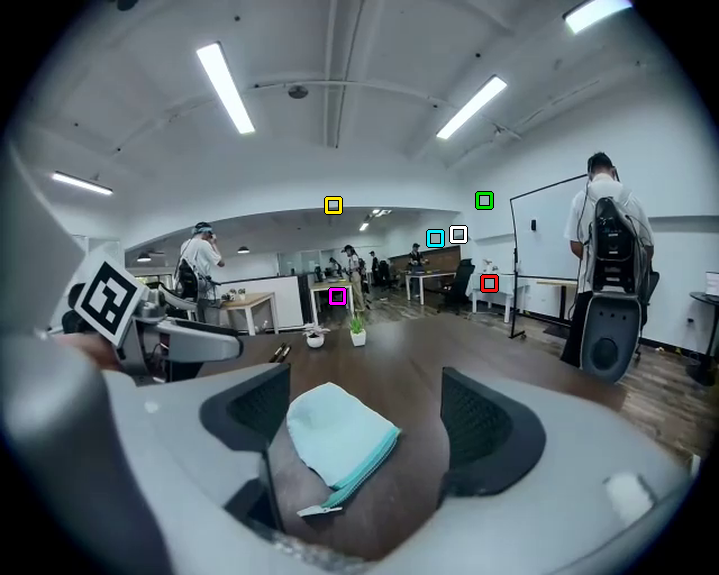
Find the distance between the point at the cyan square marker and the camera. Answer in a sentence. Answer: The camera is separated from the point at the cyan square marker by 4.31m.
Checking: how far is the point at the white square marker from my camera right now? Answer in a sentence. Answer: In this image, the depth of the point at the white square marker is roughly 3.33m.
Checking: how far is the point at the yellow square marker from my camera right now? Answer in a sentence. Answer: Seen from the camera, the point at the yellow square marker lies at a depth of 2.72m.
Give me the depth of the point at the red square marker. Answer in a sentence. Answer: Looking through the camera, the point at the red square marker is about 2.42m away.
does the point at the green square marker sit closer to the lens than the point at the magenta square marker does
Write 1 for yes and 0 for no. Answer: 1
